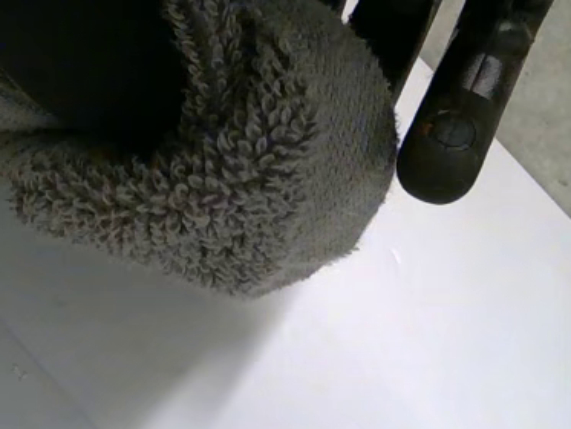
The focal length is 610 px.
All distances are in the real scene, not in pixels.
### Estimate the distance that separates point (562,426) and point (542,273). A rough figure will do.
6 inches

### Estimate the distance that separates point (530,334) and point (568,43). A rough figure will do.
13 inches

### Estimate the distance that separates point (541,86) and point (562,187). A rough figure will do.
4 inches

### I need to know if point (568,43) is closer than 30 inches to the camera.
Yes

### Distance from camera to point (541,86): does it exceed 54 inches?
No

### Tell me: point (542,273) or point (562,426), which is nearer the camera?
Point (562,426)

